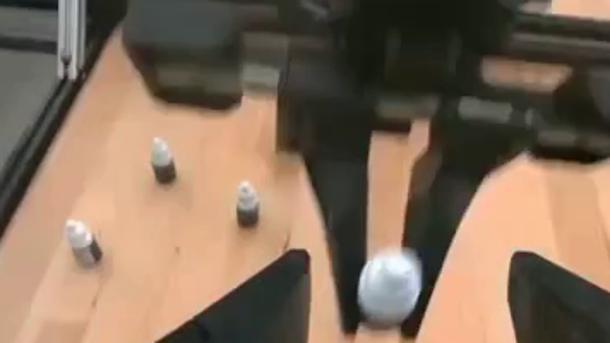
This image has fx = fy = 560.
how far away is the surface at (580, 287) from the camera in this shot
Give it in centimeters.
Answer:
About 8.7 cm.
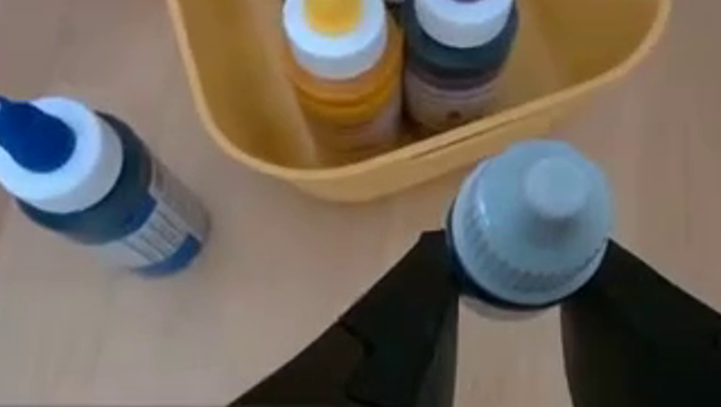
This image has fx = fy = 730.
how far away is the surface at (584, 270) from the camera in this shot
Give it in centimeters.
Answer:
About 7.9 cm.
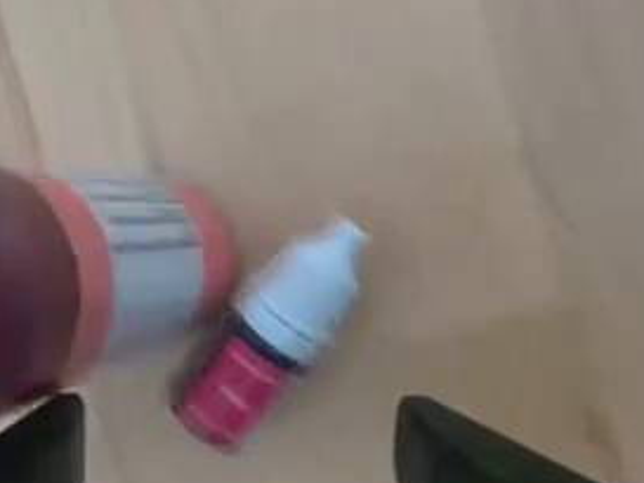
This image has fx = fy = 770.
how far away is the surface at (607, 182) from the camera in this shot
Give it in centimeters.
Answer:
About 14.3 cm.
